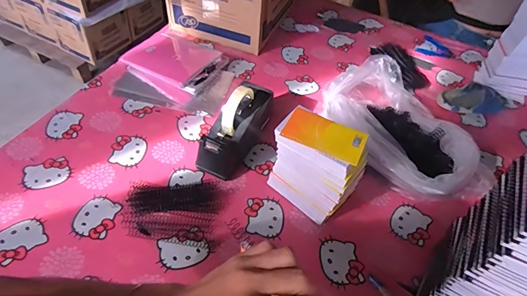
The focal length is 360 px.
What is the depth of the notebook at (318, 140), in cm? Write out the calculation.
Opposite edges: (278, 124), (360, 160)
Real size: about 14.4 cm
Size in pixels = sqrt((360 - 278)^2 + (160 - 124)^2) = 90 px
Depth = focal length * real size / size in pixels = 360 * 14.4 / 90 = 57.6 cm
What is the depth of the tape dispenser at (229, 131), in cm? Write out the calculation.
Opposite edges: (264, 87), (206, 172)
Real size: about 20.8 cm
Size in pixels = sqrt((264 - 206)^2 + (172 - 87)^2) = 103 px
Depth = focal length * real size / size in pixels = 360 * 20.8 / 103 = 72.7 cm
